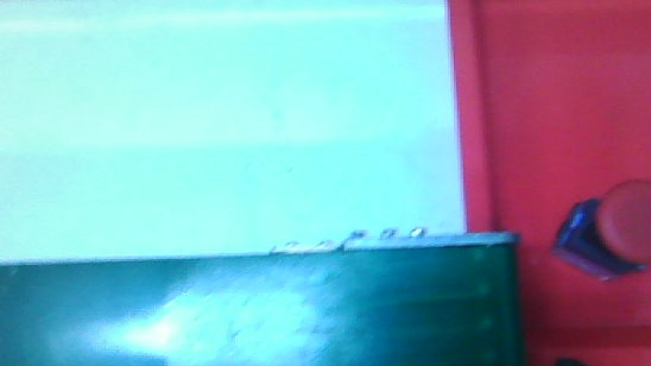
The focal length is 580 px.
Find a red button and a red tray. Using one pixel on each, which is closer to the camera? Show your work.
Red button: at (639, 216), depth: about 25.5 cm
Red tray: at (595, 86), depth: about 34.4 cm
Comparison: 25.5 < 34.4
Closer: red button
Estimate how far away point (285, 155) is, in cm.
34.0
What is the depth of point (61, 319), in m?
0.26
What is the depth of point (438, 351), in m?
0.26
